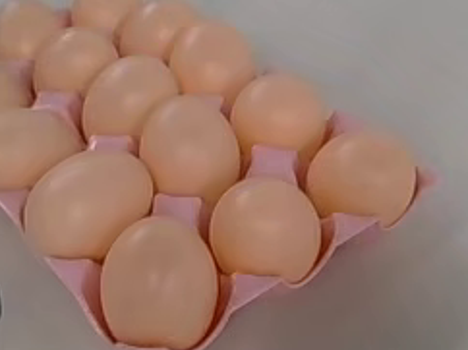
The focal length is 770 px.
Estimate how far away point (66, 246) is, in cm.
26.9
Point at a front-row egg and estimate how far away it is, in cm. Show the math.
Position in the image: (263, 223)
Endpoints: (212, 220), (319, 234)
Apparent size = sqrt((319 - 212)**2 + (234 - 220)**2) = 108 px
Physical size ~ 3.8 cm
Depth = focal length * physical size / apparent size = 770 * 3.8 / 108 = 27.1 cm
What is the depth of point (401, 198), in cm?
28.2
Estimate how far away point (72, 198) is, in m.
0.272
